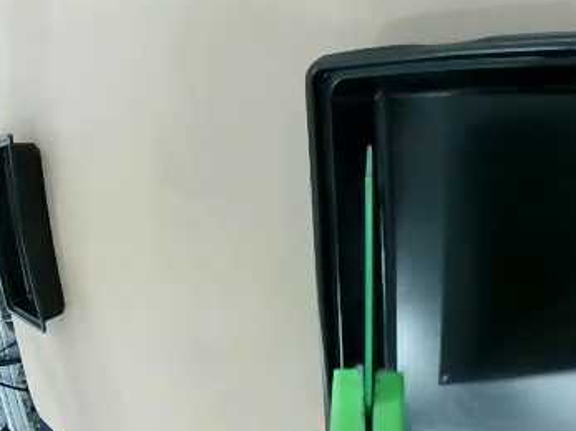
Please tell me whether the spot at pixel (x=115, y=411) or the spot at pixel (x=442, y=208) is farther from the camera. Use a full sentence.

As for the spot at pixel (x=115, y=411) and the spot at pixel (x=442, y=208), the farther away is the spot at pixel (x=115, y=411).

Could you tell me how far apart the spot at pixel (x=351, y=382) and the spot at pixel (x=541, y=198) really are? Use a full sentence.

From the spot at pixel (x=351, y=382) to the spot at pixel (x=541, y=198) it is 10.1 cm.

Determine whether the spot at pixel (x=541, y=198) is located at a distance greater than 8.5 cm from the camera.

Yes

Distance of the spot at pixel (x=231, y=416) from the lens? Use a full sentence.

The depth at the spot at pixel (x=231, y=416) is 36.6 cm.

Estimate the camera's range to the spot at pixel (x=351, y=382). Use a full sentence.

Judging by eye, the spot at pixel (x=351, y=382) is 13.8 cm from the camera.

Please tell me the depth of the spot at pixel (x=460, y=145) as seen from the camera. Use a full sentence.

The photo places the spot at pixel (x=460, y=145) at a depth of 21.2 cm.

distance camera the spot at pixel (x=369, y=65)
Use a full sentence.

The spot at pixel (x=369, y=65) is at a depth of 20.4 cm.

